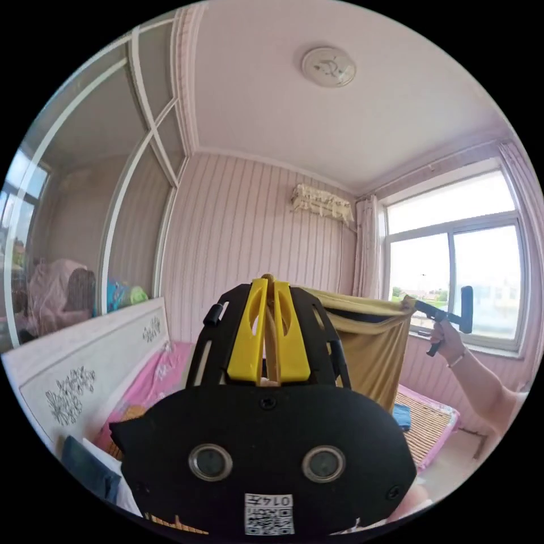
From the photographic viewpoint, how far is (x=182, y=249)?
202.8cm

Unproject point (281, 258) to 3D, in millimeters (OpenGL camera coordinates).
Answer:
(128, 309, -2492)

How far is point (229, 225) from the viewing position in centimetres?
221.0

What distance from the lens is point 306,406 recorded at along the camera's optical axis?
45mm

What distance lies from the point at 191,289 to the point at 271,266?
1.227 m

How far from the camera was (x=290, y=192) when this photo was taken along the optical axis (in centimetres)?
249.0

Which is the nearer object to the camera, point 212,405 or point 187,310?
point 212,405

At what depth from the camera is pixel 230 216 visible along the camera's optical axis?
2208 millimetres

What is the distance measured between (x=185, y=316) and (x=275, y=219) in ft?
6.595

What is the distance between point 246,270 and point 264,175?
1597 mm

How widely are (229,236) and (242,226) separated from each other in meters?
0.241

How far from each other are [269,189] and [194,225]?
1.299 metres

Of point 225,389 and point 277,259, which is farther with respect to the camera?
point 277,259

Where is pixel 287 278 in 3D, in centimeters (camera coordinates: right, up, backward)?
(21.4, -1.0, -247.3)

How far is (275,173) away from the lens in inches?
94.17

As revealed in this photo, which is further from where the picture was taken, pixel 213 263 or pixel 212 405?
pixel 213 263

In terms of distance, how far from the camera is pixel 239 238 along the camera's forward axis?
7.455 ft

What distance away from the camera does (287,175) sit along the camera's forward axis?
2.464m

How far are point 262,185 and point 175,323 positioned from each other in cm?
252.8

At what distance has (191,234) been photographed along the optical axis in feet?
6.722

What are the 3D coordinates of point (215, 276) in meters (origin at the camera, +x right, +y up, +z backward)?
(-0.838, 0.015, -2.197)
